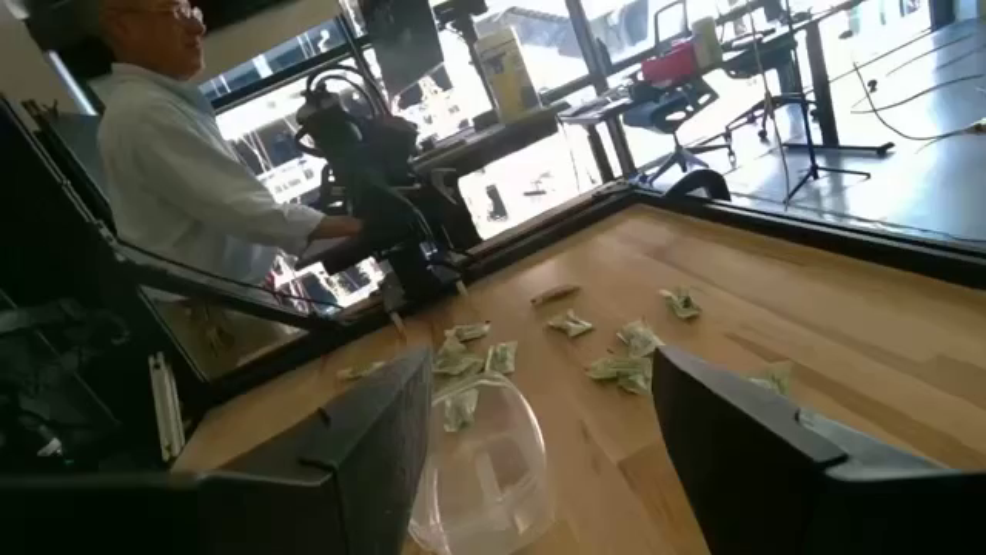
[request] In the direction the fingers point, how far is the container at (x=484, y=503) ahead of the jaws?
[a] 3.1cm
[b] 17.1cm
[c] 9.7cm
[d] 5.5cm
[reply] b
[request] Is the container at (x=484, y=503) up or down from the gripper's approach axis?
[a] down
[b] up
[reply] a
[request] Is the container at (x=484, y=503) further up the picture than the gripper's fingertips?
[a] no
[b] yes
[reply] a
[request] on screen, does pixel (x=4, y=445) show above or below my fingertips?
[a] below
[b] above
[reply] a
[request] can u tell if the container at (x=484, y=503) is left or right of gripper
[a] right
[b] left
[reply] b
